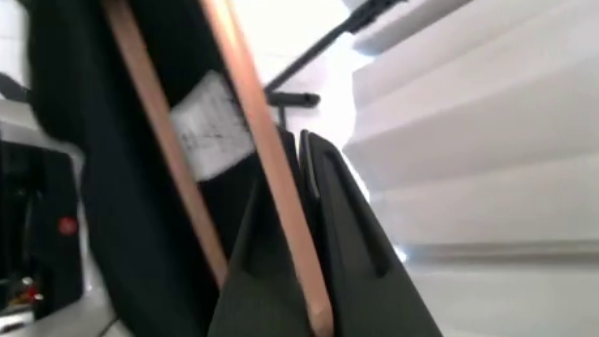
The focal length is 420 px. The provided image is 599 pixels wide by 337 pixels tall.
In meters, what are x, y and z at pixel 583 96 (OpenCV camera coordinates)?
(0.519, -0.134, 0.811)

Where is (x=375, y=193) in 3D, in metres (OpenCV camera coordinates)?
(0.219, 0.074, 1.278)

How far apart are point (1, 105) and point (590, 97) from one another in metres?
1.078

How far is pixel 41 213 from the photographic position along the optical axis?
0.706m

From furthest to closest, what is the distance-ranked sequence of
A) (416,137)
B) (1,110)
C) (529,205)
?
(416,137), (529,205), (1,110)

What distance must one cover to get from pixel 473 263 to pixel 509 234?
4.73 inches

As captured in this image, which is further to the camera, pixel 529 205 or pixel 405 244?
pixel 405 244

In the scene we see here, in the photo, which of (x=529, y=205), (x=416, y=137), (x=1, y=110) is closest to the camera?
(x=1, y=110)

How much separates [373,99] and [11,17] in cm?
98.5

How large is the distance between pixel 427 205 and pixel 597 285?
39.7 cm

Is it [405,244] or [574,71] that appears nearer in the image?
[574,71]

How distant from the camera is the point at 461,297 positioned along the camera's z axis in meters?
1.048

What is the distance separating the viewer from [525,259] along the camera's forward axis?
91.7cm

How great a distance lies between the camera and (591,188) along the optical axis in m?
0.810

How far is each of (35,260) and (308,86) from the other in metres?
0.856

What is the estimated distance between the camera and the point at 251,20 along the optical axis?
3.972 ft

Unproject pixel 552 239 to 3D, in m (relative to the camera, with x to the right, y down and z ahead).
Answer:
(0.497, 0.140, 0.876)

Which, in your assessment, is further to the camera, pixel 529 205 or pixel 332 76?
pixel 332 76

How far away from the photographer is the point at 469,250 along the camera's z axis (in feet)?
3.396

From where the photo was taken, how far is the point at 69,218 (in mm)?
715

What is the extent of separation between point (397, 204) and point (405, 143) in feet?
0.579

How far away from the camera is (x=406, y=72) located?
1.191m

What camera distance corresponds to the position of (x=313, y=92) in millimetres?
1280
